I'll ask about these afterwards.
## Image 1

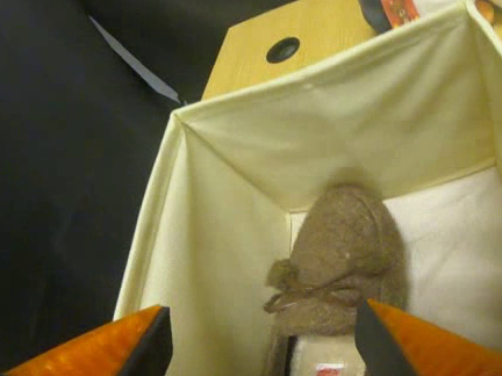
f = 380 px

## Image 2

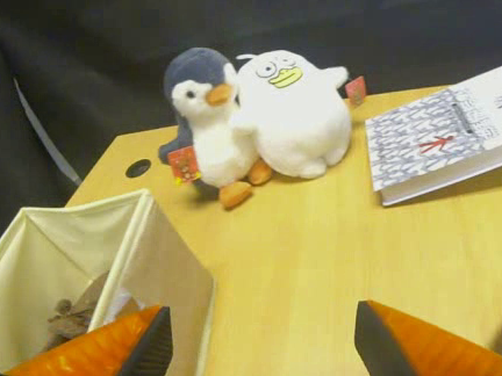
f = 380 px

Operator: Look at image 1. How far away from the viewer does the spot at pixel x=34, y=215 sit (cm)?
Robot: 63.1 centimetres
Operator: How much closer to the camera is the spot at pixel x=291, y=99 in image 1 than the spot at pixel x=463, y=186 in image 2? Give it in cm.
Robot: 21.0 centimetres
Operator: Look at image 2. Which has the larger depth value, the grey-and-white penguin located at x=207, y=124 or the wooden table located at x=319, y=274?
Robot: The grey-and-white penguin
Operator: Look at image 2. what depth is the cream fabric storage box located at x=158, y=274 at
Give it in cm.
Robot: 32.1 centimetres
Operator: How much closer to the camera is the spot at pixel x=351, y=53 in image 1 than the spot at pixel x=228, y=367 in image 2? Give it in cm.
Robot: 17.7 centimetres
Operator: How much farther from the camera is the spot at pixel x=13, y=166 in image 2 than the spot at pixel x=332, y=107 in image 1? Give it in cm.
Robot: 65.5 centimetres
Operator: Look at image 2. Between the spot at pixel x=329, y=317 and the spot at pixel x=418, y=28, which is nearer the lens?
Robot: The spot at pixel x=329, y=317
